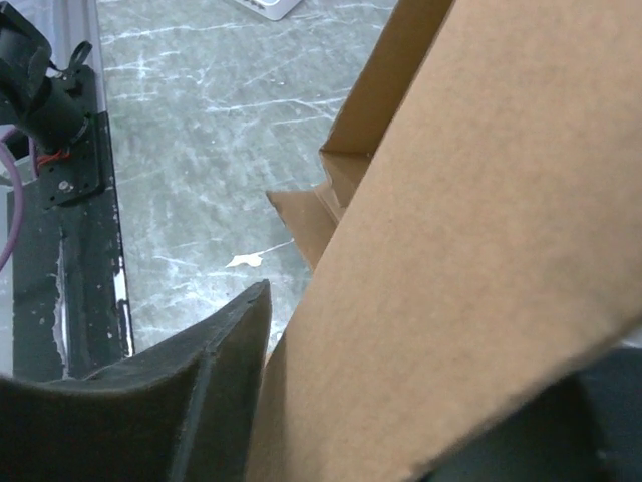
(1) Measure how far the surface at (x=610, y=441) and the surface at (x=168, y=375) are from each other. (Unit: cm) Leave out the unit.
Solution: 6.3
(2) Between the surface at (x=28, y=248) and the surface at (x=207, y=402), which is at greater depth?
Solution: surface at (x=28, y=248)
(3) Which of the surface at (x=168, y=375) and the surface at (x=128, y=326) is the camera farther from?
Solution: surface at (x=128, y=326)
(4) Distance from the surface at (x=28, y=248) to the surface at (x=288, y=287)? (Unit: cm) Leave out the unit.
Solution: 29.3
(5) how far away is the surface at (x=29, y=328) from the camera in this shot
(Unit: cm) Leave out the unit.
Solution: 43.6
